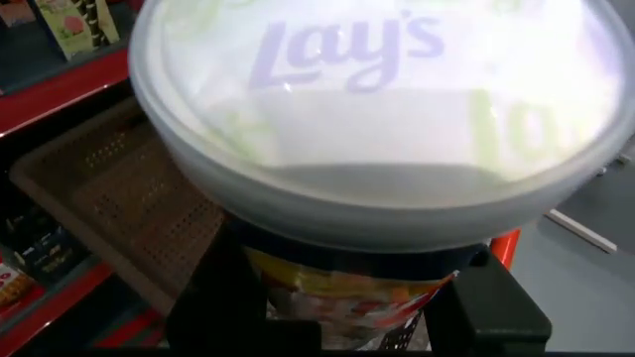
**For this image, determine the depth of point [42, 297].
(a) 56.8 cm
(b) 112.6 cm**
(a)

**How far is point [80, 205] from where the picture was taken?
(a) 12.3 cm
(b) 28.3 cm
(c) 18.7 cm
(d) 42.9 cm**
(d)

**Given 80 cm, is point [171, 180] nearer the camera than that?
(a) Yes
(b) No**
(a)

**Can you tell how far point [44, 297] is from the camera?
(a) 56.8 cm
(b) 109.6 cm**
(a)

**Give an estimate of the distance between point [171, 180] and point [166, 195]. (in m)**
0.026 m.

